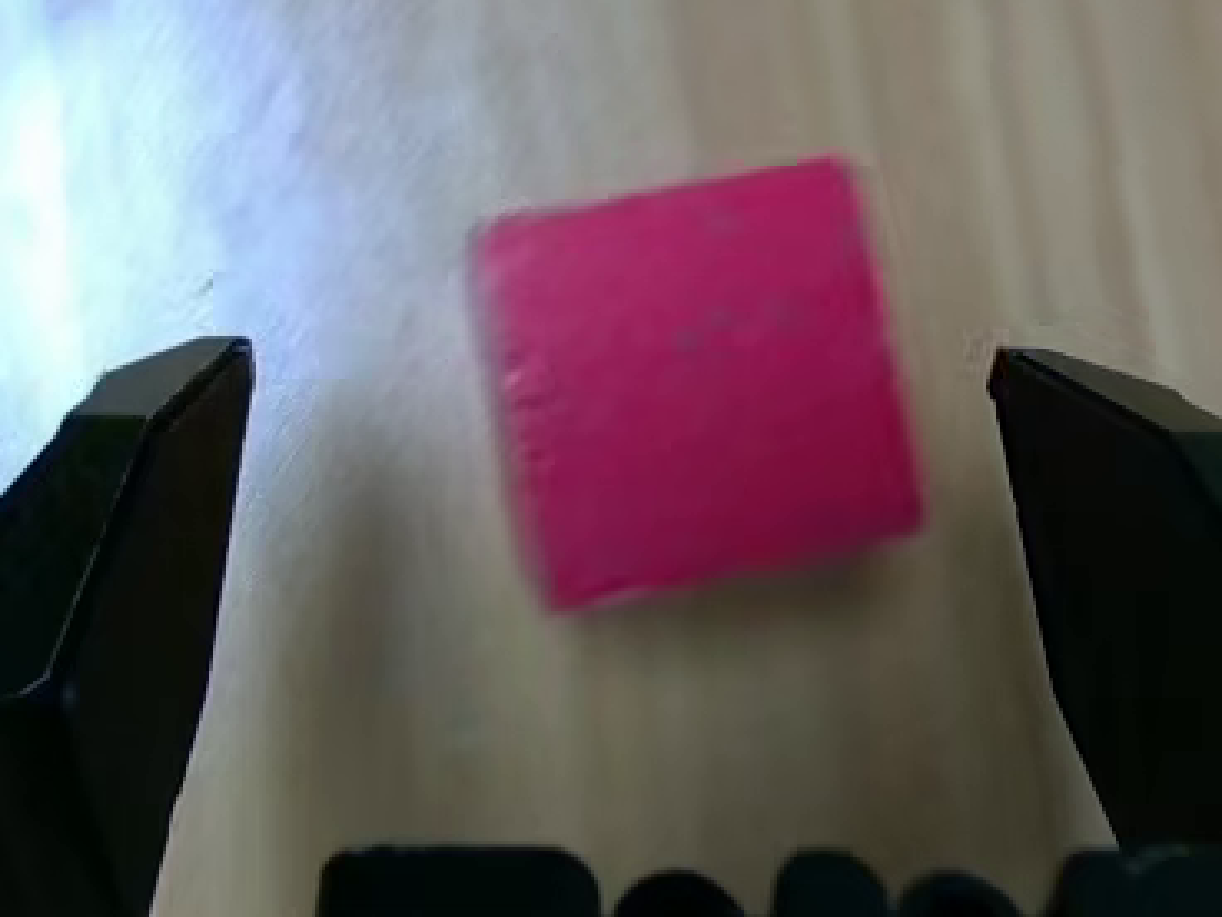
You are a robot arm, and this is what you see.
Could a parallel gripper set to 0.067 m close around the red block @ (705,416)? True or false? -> True
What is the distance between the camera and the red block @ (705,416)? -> Roughly 12.2 cm
